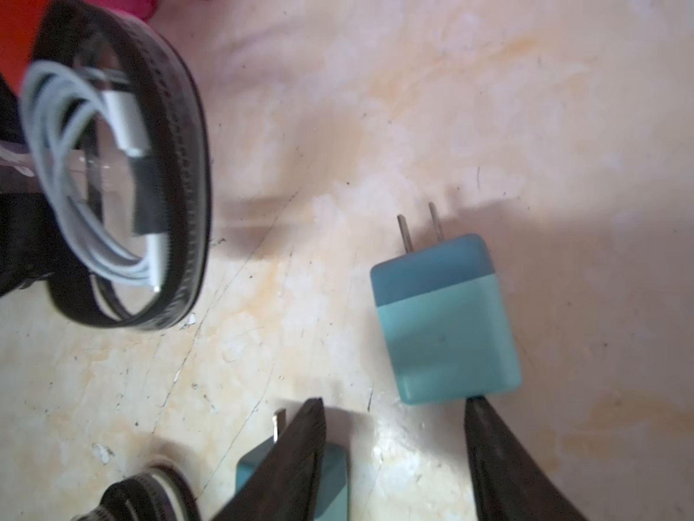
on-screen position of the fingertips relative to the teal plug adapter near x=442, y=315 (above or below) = below
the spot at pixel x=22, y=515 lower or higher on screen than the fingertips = lower
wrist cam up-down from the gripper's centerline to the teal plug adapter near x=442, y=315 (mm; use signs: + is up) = 31
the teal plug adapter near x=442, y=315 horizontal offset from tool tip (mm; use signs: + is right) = 15
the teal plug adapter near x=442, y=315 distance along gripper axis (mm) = 12
